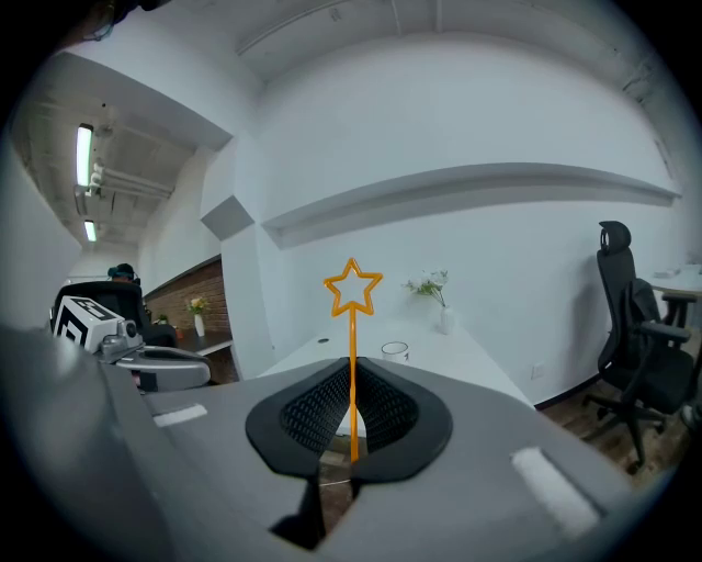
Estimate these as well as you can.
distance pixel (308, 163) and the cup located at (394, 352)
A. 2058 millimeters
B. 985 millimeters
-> B.
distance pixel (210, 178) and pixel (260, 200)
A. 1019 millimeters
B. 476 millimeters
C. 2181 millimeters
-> B.
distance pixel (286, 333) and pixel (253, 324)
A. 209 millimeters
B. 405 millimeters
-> A.
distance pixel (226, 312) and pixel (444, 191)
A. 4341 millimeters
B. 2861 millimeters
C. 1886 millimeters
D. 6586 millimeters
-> C.
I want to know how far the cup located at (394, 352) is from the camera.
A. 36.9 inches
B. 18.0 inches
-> B.
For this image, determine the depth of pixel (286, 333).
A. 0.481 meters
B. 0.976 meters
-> B.
